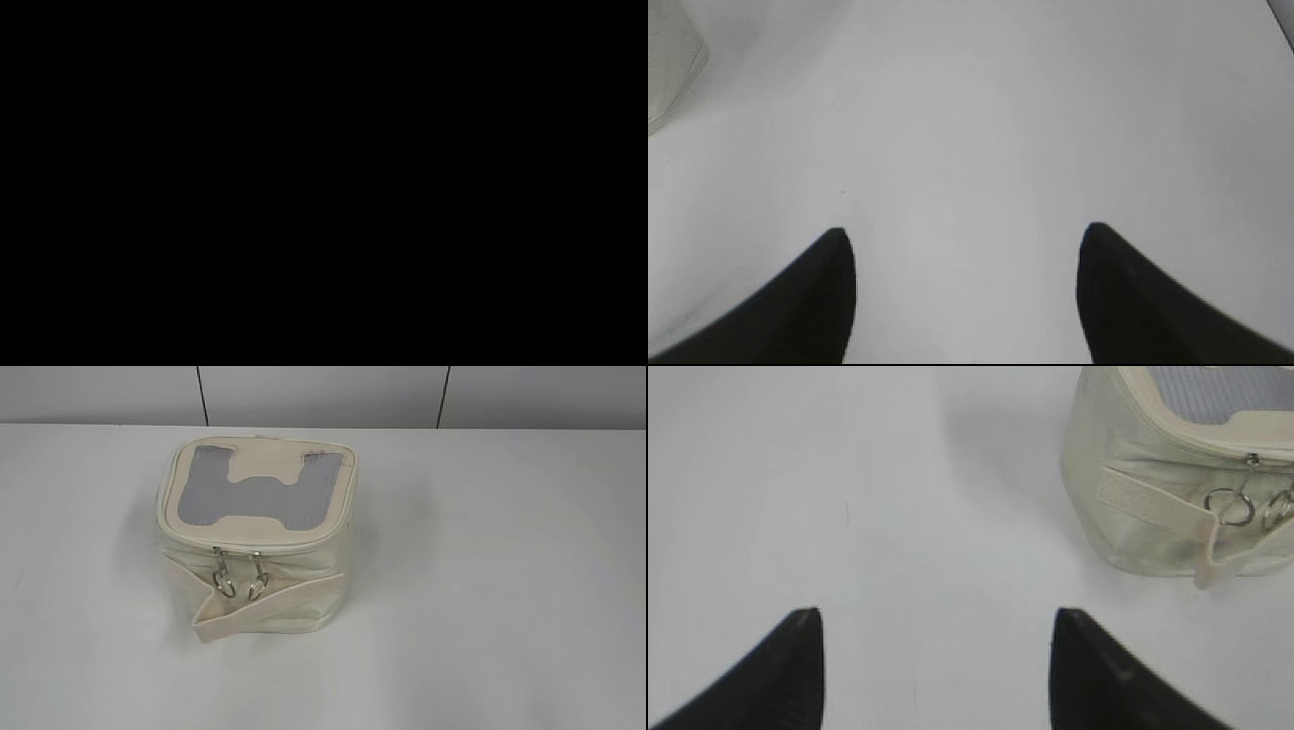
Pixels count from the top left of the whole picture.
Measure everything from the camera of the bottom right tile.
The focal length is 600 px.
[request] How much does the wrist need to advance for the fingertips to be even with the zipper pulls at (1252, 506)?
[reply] 9.6 inches along the approach axis.
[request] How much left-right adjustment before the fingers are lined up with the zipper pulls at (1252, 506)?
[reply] It comes to 7.8 inches right.
